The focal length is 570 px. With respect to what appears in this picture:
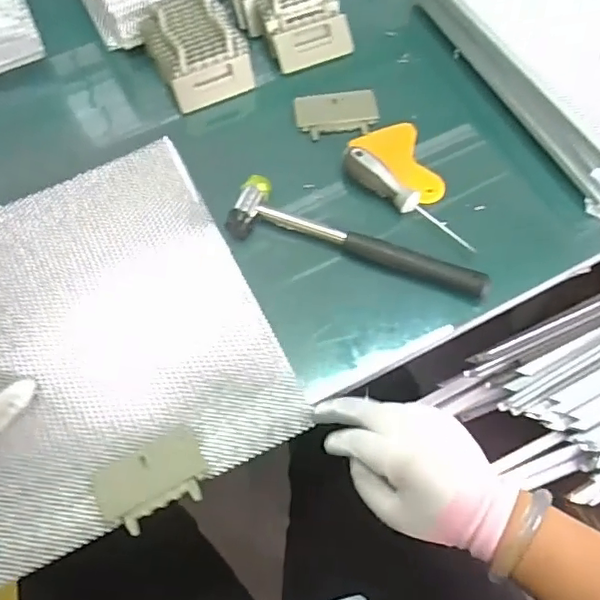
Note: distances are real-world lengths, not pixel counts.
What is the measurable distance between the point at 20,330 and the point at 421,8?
0.559 meters

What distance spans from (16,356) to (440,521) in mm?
374

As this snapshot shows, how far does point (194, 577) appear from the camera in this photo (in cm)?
72.7

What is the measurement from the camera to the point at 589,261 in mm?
544

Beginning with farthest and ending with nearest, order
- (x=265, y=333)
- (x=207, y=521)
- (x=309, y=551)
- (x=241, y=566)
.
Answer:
(x=207, y=521)
(x=241, y=566)
(x=309, y=551)
(x=265, y=333)

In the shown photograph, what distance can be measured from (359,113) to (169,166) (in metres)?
0.203

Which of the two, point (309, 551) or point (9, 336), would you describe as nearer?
point (9, 336)

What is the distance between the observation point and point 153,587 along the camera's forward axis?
2.223 ft

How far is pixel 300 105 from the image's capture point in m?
0.605

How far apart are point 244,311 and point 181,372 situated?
7.5cm

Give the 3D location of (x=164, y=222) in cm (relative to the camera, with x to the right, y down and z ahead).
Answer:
(-13.0, -7.4, 55.3)

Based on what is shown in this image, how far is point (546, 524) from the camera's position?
0.404 metres

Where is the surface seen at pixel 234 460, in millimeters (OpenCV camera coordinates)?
(-52, 129, 461)

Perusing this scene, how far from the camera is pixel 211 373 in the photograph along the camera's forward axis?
48.8 cm

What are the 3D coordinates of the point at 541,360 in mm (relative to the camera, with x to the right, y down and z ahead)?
(269, 67, 640)

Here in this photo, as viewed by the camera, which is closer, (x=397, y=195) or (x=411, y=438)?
(x=411, y=438)

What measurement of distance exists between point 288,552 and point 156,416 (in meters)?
0.269

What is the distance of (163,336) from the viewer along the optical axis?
507 mm

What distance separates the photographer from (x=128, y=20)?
62.7 cm

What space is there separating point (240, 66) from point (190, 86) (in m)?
0.057

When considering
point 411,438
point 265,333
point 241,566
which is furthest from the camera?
point 241,566

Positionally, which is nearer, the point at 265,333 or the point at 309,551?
the point at 265,333

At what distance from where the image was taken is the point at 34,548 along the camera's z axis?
434mm
